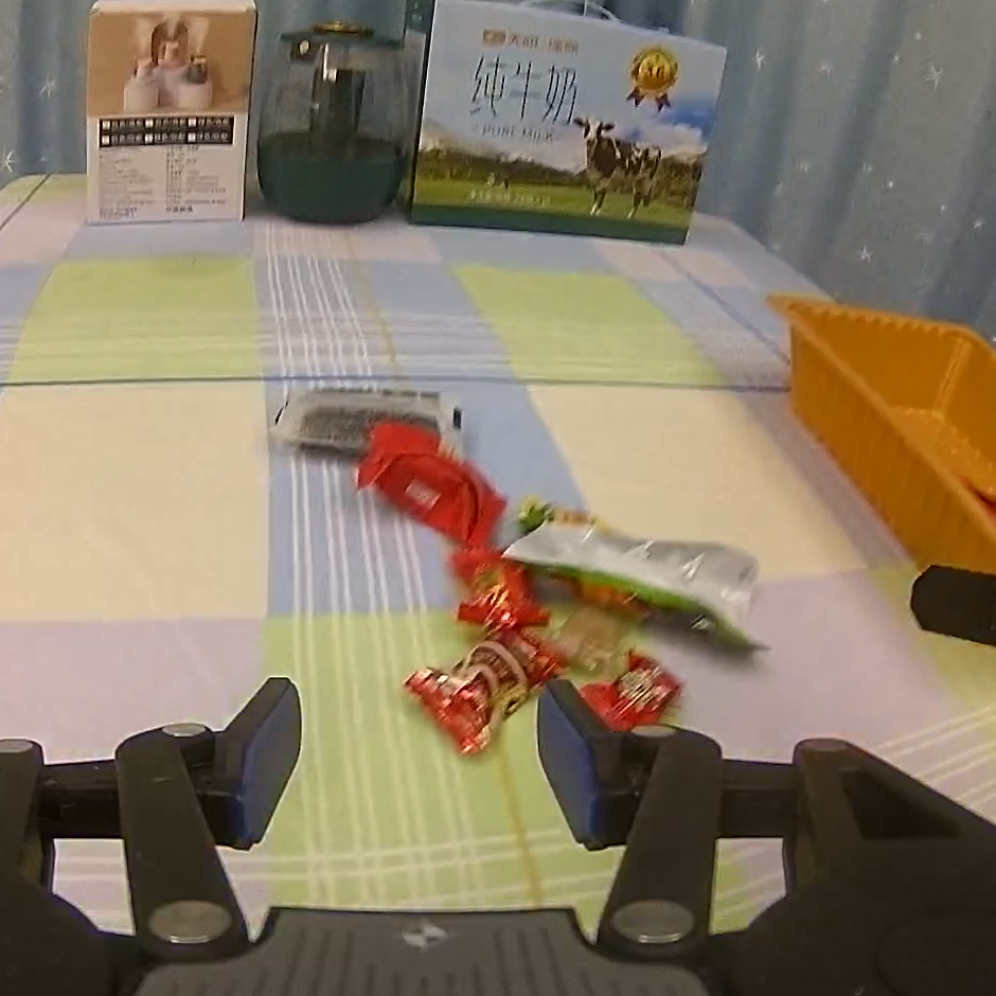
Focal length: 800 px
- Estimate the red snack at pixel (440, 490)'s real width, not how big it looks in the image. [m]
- 0.030 m
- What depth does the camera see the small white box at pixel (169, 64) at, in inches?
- 20.6 in
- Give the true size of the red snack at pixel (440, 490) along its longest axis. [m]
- 0.064 m
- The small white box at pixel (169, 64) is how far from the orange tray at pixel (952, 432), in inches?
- 25.8 in
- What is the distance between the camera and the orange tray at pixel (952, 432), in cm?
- 49.1 cm
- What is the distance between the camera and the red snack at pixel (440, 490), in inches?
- 13.2 in
